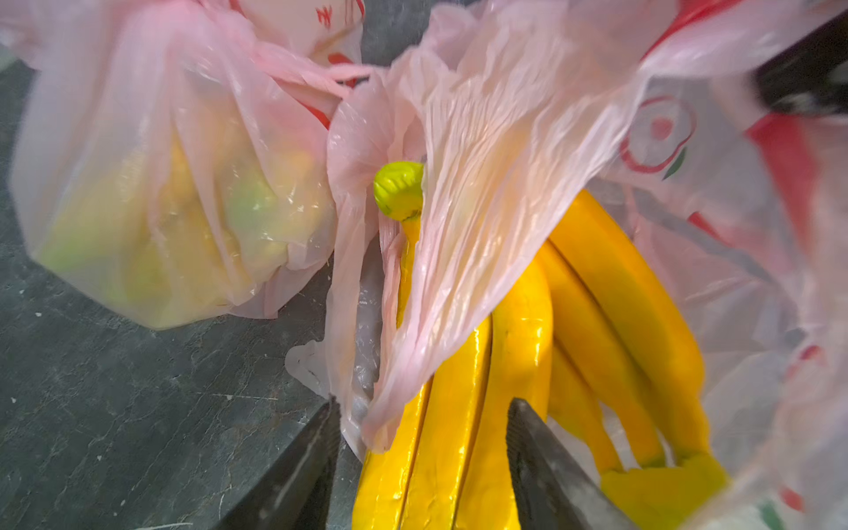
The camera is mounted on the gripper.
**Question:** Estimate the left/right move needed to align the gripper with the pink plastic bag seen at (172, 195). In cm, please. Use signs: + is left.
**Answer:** +12.2

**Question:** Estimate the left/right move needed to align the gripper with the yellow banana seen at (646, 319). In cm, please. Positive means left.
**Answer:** -8.7

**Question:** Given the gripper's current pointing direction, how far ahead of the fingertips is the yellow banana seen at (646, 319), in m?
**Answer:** 0.030

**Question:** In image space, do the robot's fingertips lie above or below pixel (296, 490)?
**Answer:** Above

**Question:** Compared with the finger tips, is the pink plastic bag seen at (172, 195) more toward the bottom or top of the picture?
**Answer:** Top

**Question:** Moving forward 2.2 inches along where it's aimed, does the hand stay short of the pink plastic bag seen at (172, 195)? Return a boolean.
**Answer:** True

